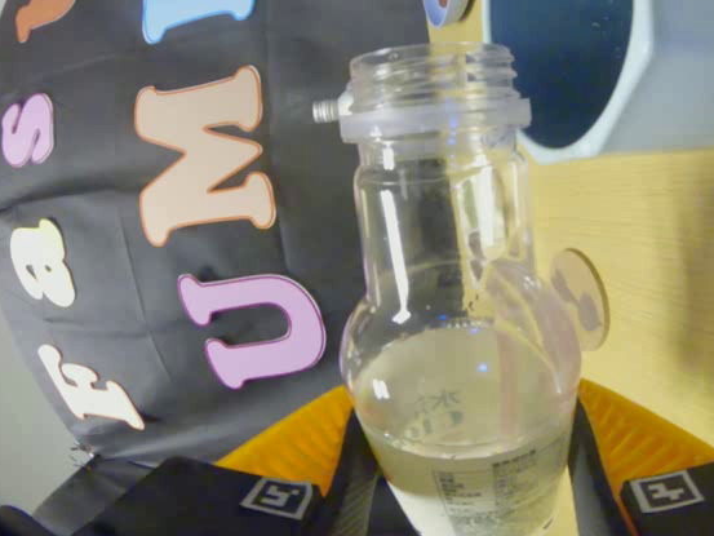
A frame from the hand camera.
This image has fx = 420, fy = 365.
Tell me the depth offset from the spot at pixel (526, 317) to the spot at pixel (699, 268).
~9 centimeters
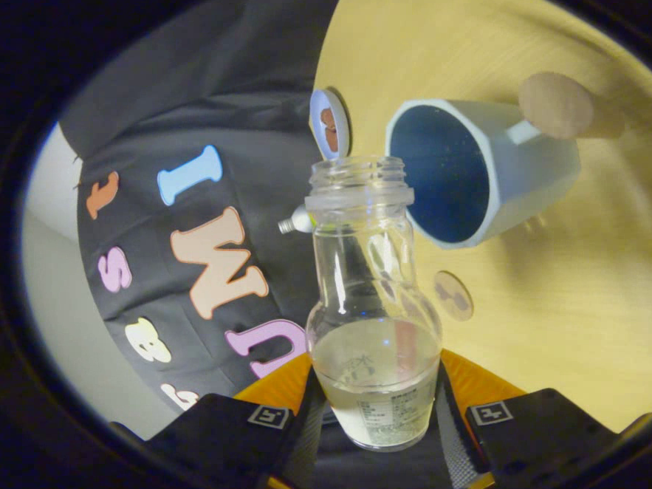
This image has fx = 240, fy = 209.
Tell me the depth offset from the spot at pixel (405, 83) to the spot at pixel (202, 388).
~55 centimeters
